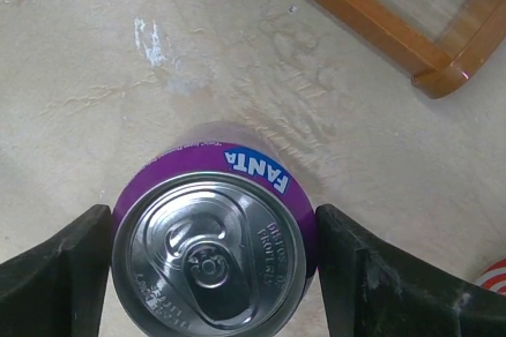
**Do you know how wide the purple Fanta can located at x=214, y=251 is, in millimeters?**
About 60 millimeters.

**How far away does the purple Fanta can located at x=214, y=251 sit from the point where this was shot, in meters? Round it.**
About 0.12 meters.

